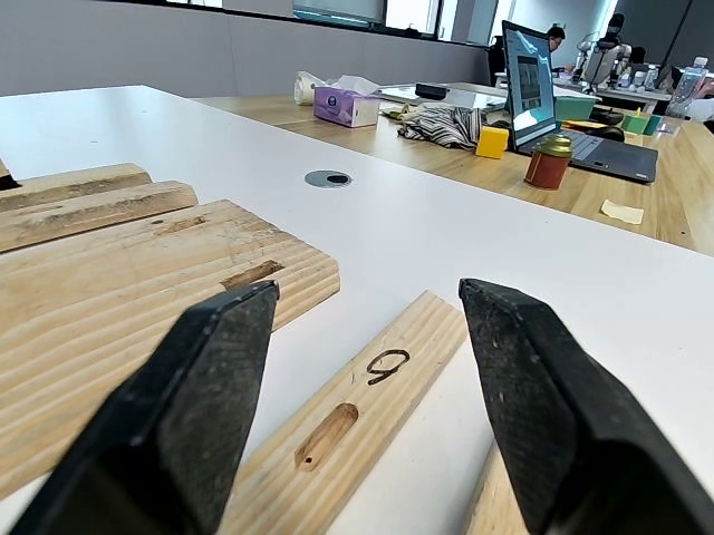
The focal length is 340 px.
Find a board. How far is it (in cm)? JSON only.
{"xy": [293, 485], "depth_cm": 11.8}
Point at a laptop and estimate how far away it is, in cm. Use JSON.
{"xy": [531, 44], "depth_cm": 77.4}
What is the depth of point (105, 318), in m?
0.171
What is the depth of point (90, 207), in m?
0.277
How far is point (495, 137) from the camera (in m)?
0.614
